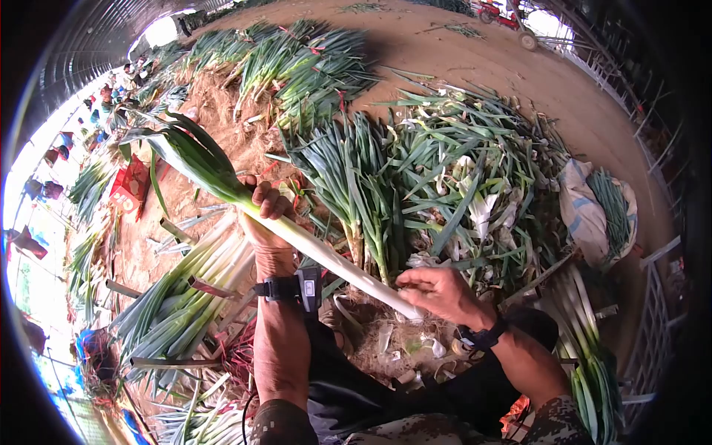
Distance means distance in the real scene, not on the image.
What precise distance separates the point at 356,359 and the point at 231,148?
1380 mm

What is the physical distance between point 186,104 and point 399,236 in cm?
266.6

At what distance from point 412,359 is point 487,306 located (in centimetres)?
58.3

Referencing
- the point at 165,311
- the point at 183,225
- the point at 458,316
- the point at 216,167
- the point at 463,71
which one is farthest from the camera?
the point at 463,71

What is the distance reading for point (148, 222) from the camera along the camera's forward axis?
114.1 cm

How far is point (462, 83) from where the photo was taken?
1.449m

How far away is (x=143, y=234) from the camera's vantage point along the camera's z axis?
107.2 cm

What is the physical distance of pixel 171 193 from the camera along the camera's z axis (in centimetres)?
121.5

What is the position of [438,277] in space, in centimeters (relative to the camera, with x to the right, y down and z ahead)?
(12.5, 8.2, 30.7)

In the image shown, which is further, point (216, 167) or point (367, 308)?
point (367, 308)

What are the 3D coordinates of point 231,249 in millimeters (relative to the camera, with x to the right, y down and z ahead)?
(-417, 96, 697)

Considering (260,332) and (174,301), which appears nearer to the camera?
(260,332)

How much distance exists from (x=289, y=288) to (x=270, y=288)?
3.2 cm

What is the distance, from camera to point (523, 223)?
77.3 centimetres

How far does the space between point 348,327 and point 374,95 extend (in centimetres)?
140.6

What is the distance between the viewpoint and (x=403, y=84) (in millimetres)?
1429

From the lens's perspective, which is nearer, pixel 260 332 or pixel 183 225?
pixel 260 332

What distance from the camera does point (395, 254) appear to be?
83.2 cm

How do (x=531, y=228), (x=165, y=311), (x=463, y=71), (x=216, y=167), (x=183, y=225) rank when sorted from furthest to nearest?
(x=463, y=71)
(x=183, y=225)
(x=531, y=228)
(x=165, y=311)
(x=216, y=167)

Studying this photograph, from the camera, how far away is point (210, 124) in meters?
1.437

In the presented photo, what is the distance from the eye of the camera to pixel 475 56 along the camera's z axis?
1.781 m

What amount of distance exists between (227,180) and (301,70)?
1.341 meters

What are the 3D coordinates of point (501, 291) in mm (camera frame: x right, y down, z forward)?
(610, 288, 755)
